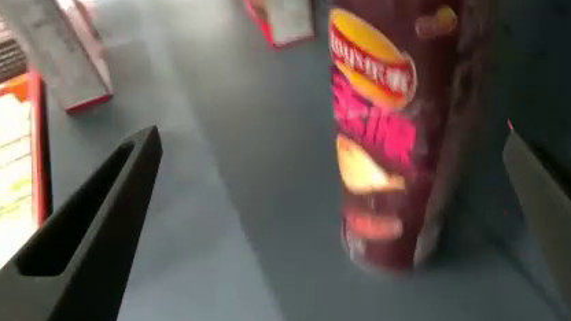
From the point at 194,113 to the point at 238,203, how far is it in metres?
0.124

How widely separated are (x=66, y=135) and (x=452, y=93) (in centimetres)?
38.2

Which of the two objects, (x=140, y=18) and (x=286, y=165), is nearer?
(x=286, y=165)

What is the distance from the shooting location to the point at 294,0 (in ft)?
1.497

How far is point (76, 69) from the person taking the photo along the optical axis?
1.419 ft

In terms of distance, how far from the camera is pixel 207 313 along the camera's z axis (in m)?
0.306

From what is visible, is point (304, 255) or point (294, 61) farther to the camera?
point (294, 61)

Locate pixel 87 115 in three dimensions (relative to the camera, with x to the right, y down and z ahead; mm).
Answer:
(-199, -45, 459)

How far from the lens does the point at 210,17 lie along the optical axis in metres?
0.554

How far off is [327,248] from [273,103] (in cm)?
16.8

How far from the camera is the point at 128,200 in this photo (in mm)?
101

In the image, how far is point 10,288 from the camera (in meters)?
0.075

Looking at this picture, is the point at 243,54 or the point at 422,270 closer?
the point at 422,270

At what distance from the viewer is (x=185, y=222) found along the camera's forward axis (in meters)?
0.359

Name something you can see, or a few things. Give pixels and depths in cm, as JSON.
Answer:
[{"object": "standing can", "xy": [408, 102], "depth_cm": 19.2}]

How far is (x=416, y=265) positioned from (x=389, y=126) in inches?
5.30

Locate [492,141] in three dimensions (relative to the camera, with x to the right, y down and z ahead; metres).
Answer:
(0.139, -0.013, 0.296)

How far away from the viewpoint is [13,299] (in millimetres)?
73
